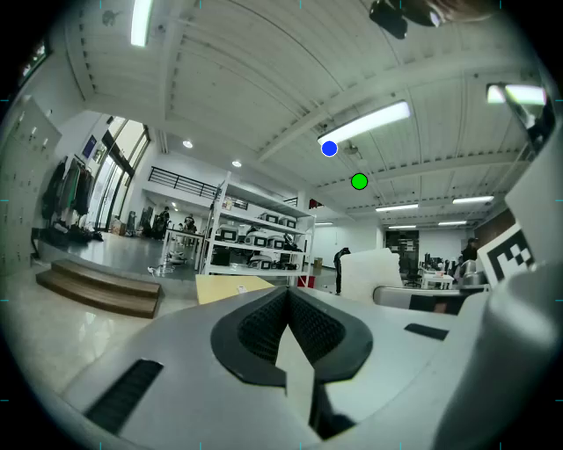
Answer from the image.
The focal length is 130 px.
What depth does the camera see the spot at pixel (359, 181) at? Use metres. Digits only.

2.7

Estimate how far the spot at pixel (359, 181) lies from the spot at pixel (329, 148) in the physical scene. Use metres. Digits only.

1.2

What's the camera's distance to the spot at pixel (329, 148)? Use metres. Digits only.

2.1

